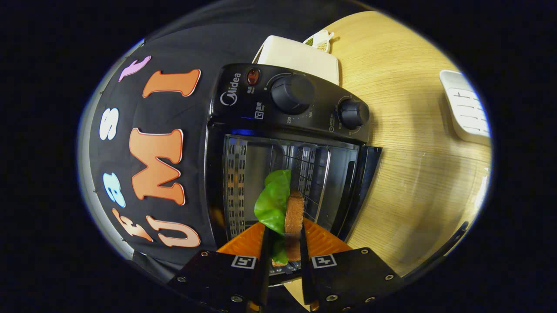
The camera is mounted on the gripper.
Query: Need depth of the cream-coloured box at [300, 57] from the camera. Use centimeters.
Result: About 16.2cm
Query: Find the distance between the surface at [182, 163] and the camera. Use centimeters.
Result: About 46.6cm
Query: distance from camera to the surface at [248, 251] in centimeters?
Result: About 7.6cm
